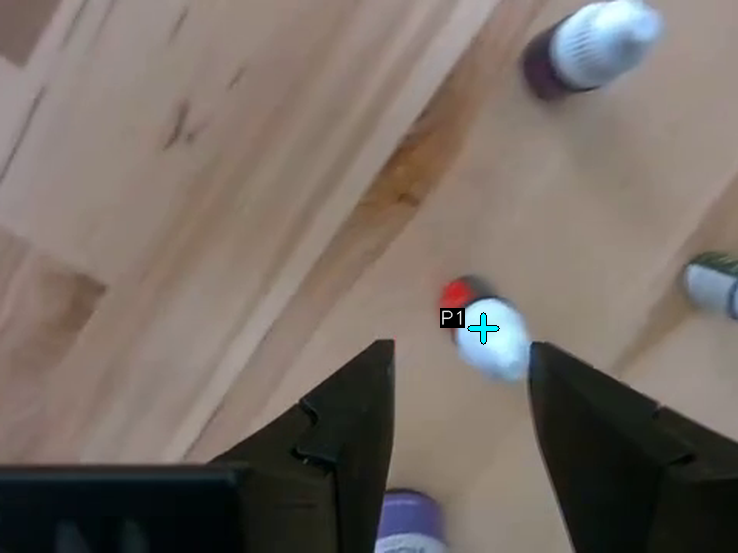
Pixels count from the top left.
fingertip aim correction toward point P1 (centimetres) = right 0.4, up 0.3
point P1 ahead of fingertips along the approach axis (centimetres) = 1.4
